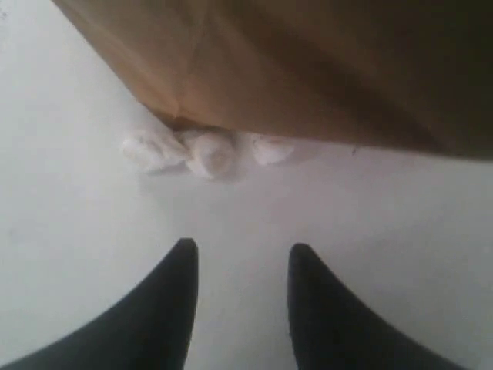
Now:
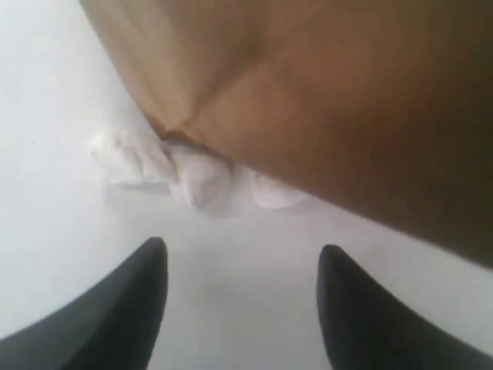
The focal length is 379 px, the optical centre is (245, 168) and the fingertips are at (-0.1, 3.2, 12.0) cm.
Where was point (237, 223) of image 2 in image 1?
[246, 183]
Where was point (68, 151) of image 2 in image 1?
[106, 155]
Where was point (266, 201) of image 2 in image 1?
[264, 159]
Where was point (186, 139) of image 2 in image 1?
[191, 125]
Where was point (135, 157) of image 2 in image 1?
[157, 148]
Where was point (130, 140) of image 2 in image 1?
[150, 136]
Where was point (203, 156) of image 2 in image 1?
[208, 134]
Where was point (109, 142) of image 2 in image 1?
[135, 141]
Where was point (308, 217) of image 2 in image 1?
[305, 165]
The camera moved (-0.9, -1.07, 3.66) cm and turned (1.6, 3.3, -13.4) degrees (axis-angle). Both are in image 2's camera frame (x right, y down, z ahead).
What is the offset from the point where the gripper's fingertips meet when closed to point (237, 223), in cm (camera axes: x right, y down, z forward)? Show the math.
In image 1: (246, 183)
Lens distortion: small
Without the rotation = (246, 183) rotated by (-1.6, -3.3, 13.4) degrees = (220, 191)
Disparity in y = 191 - 223 = -32 px
Pixels from centre = 191 - 168 = 23 px
Depth = (focal length × move down - pixels from centre × move ahead) / disparity = (379 × (-1.07) - 23 × 3.66) / (-32) = (-405.53 - 84.18) / (-32) = -489.71 / (-32) = 15.3 cm
Right of the camera = (x - centre x) × depth / focal length = (237 - 245) × 15.3 / 379 = -0.3 cm
Down from the camera = (y - centre y) × depth / focal length = (223 - 168) × 15.3 / 379 = 2.2 cm
From the fingertips = (right, down, depth) - fingertips = (-0.3, 2.2, 15.3) - (-0.1, 3.2, 12.0) = (-0.2, -1.0, 3.3) cm
Between the fingers? no
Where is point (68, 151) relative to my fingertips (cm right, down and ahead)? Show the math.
In image 1: (106, 155)
Lens distortion: small
Without the rotation = (106, 155) rotated by (-1.6, -3.3, 13.4) degrees = (87, 130)
Disparity in y = 130 - 151 = -21 px
Pixels from centre = 130 - 168 = -38 px
Depth = (focal length × move down - pixels from centre × move ahead) / disparity = (379 × (-1.07) - (-38) × 3.66) / (-21) = (-405.53 - (-139.08)) / (-21) = -266.45 / (-21) = 12.7 cm
Right of the camera = (x - centre x) × depth / focal length = (68 - 245) × 12.7 / 379 = -5.9 cm
Down from the camera = (y - centre y) × depth / focal length = (151 - 168) × 12.7 / 379 = -0.6 cm
From the fingertips = (right, down, depth) - fingertips = (-5.9, -0.6, 12.7) - (-0.1, 3.2, 12.0) = (-5.8, -3.8, 0.7) cm
Between the fingers? no
